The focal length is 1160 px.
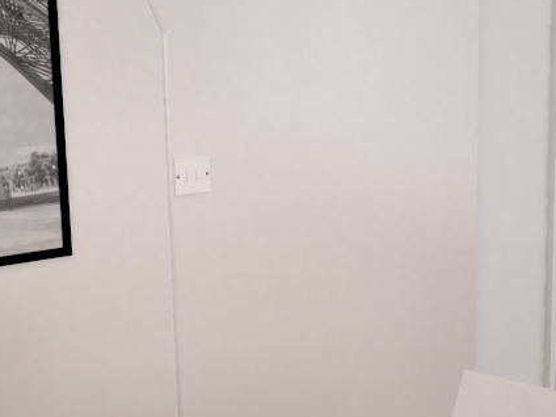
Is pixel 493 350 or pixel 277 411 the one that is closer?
pixel 277 411

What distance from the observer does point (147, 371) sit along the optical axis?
10.7ft

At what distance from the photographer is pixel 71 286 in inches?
122

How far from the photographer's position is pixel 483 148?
4.12 m

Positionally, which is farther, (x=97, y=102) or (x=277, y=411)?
(x=277, y=411)

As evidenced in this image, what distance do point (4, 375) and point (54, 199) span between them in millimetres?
485

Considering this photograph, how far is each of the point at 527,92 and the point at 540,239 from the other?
1.78ft

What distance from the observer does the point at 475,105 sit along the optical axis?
3845 mm

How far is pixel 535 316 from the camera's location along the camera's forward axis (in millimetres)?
4383

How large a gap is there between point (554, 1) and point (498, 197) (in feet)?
2.31

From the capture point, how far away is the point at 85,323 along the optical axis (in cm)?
313

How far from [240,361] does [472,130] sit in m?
1.10

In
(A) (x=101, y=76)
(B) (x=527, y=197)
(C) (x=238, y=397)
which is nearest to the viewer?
(A) (x=101, y=76)

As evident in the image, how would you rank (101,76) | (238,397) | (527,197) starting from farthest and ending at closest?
1. (527,197)
2. (238,397)
3. (101,76)

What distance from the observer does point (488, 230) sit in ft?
13.7

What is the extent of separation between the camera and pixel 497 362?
4303 millimetres

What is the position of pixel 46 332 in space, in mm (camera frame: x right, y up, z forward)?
(-620, -332, 3066)

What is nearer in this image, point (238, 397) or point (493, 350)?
point (238, 397)

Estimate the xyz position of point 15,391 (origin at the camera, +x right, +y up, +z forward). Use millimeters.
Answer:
(-700, -488, 3036)

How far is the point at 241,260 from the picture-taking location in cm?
340

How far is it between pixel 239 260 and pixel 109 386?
0.53 m

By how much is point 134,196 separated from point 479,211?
57.7 inches

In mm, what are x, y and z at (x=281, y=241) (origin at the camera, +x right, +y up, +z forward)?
(8, -100, 3476)
